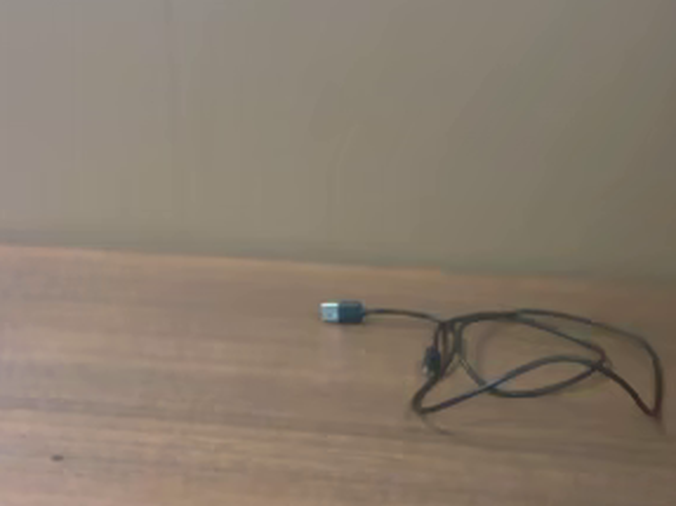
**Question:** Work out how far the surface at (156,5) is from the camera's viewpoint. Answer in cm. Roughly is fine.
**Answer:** Depth: 60 cm.

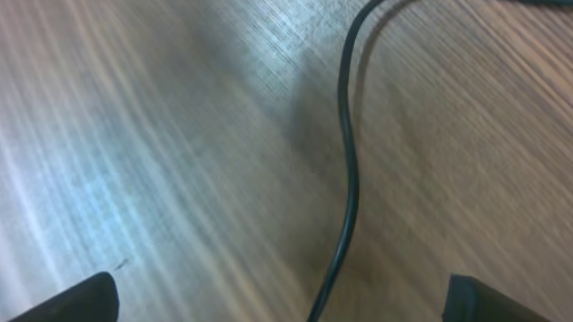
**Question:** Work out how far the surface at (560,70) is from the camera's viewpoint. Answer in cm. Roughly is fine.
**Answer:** Depth: 14 cm.

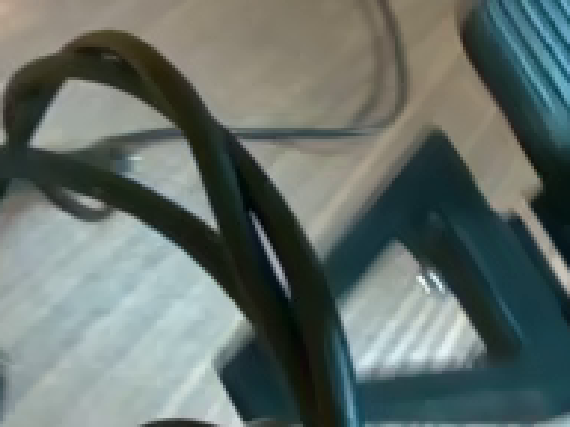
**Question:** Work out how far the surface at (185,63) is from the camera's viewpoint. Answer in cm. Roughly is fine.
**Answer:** Depth: 37 cm.

